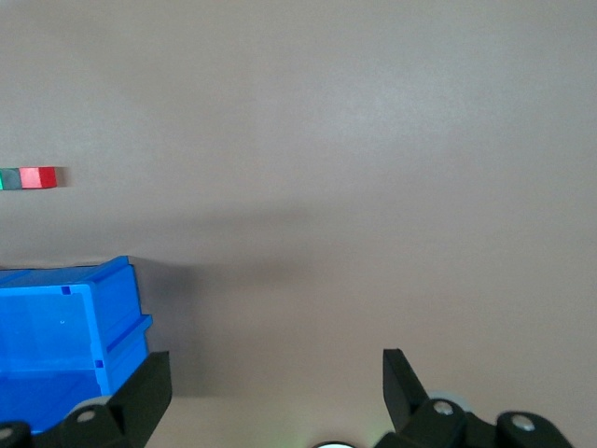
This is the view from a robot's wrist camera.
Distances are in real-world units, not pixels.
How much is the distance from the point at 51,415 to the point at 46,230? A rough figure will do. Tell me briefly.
Looks like 313 millimeters.
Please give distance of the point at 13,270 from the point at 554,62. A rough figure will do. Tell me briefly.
About 984 millimeters, straight-line.
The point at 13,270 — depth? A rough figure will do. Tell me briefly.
Maybe 670 millimeters.
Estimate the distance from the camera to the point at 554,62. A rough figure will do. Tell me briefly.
Maybe 534 millimeters.
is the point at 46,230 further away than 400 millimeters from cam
Yep.
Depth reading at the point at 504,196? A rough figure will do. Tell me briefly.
The camera is 579 millimeters from the point at 504,196.
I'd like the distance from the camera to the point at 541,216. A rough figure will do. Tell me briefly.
That's 580 millimeters.
